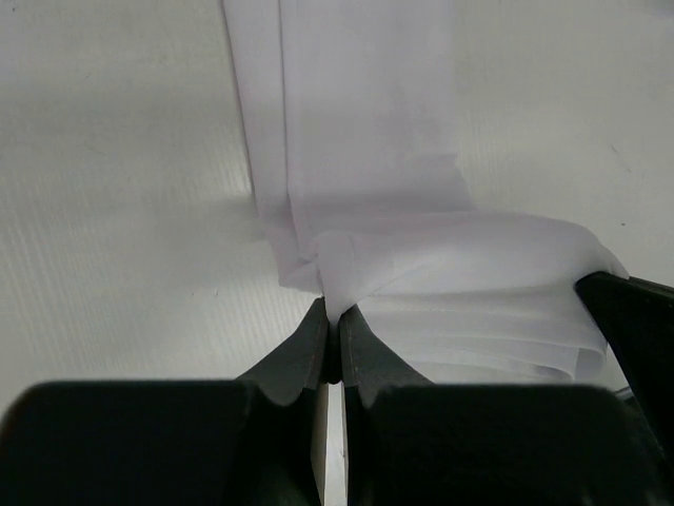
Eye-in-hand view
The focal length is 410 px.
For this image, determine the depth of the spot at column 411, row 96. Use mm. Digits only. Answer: 294
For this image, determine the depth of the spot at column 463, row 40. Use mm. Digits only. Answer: 299
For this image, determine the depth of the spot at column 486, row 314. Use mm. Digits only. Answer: 188
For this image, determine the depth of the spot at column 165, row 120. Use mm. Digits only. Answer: 247
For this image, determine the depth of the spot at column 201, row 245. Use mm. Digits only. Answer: 268
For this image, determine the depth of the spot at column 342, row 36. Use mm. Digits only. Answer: 270
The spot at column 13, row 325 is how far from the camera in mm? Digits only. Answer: 241
